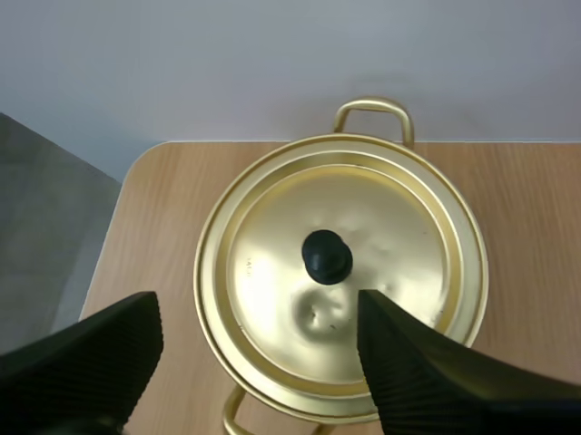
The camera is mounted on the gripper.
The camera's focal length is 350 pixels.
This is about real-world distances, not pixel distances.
**Question:** How far apart, point to point, are the point at (265, 209) and the point at (265, 140)? Round it.
**Answer:** Straight line: 0.13 meters.

**Question:** The point at (265, 140) or the point at (304, 341), farther from camera?
**Answer:** The point at (265, 140) is further away.

**Question:** Compare the depth of the point at (265, 209) and the point at (180, 305); which is closer to the camera?
**Answer:** It looks like the point at (265, 209) is nearer.

**Question:** Along the viewing direction, how far away is the point at (539, 243)? Round it.
**Answer:** Maybe 0.25 meters.

**Question:** Estimate how far from the lens the point at (348, 18) is. Round it.
**Answer:** 0.20 meters or so.

**Question:** Tell me how far into the scene the point at (391, 121) sits, measured from the camera. Round it.
**Answer:** The point at (391, 121) sits about 0.29 meters away.

